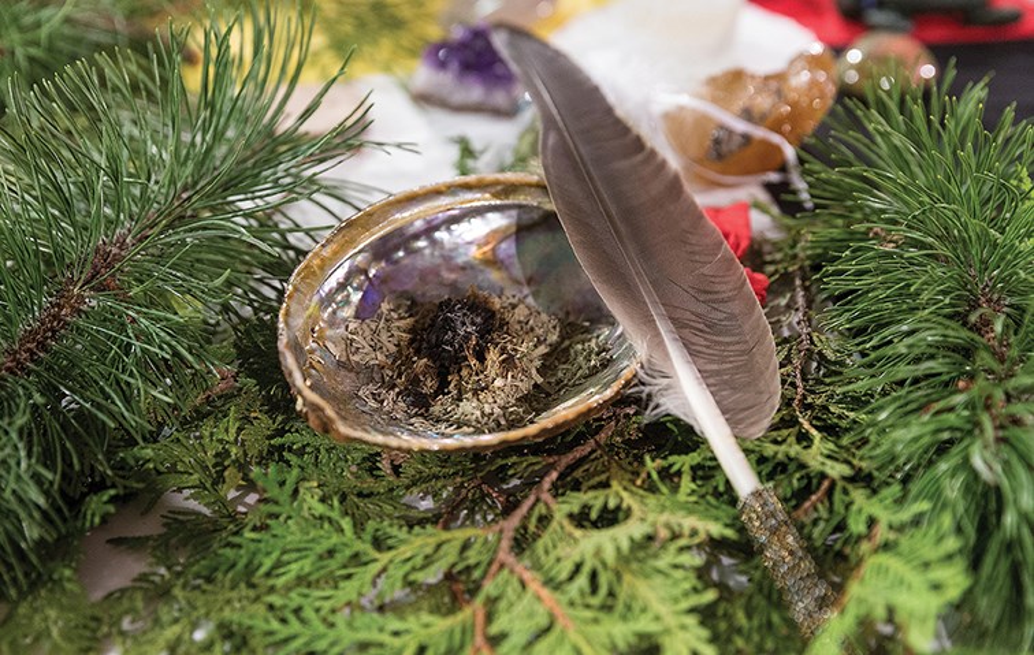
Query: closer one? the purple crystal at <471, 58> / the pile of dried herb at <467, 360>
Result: The pile of dried herb.
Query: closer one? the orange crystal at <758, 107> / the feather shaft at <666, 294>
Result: The feather shaft.
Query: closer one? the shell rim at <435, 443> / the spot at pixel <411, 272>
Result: The shell rim at <435, 443>.
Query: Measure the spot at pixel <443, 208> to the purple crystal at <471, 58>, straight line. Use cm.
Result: 22.2 centimeters.
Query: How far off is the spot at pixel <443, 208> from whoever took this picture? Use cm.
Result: 46.1 centimeters.
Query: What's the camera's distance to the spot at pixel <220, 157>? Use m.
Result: 0.461 meters.
